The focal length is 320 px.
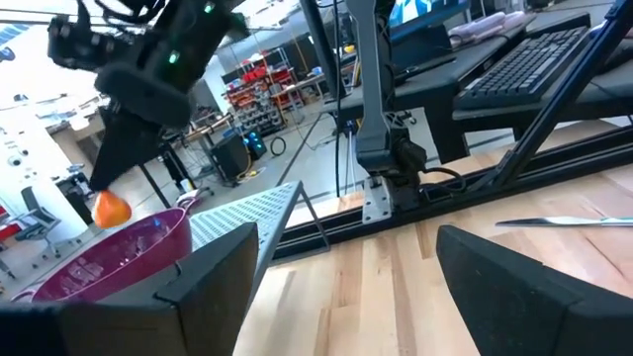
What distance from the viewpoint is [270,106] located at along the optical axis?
4.927 m

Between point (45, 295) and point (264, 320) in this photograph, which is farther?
point (264, 320)

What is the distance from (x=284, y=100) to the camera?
16.068 feet

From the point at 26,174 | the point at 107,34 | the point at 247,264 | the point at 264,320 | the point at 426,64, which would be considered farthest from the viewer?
the point at 26,174

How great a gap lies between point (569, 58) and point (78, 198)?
231.28 inches

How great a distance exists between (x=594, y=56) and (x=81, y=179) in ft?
19.506

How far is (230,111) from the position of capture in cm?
491.2

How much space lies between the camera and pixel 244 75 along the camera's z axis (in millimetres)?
4758

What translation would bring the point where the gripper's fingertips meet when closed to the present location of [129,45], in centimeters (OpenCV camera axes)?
(-17.1, -13.4, 15.9)

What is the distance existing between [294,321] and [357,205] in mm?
277

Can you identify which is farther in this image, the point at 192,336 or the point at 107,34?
the point at 107,34

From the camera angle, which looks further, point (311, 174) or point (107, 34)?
point (311, 174)

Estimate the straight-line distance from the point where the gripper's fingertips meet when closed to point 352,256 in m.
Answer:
0.413

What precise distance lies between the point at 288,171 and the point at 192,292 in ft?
12.820

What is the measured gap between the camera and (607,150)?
451 mm

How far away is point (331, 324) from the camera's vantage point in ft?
1.308

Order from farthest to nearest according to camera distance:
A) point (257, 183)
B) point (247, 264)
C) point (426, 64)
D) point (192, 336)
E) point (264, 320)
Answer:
1. point (257, 183)
2. point (426, 64)
3. point (264, 320)
4. point (247, 264)
5. point (192, 336)

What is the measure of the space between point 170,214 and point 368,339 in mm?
263

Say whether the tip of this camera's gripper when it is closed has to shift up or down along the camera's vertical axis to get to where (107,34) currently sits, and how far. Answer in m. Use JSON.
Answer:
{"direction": "up", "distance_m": 0.139}

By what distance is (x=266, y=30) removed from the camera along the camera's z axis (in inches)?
178.80

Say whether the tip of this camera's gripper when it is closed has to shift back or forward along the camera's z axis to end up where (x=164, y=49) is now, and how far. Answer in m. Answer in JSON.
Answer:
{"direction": "forward", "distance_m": 0.170}

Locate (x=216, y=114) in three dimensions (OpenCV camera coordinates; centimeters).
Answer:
(-156.6, -101.3, 485.3)

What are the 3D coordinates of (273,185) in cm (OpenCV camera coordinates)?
(-51.9, 5.1, 364.2)

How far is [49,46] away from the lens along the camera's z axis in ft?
0.793

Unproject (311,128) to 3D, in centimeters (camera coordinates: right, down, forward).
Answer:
(-13.1, -84.2, 511.4)

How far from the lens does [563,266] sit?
0.338m

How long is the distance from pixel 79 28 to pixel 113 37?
22 mm
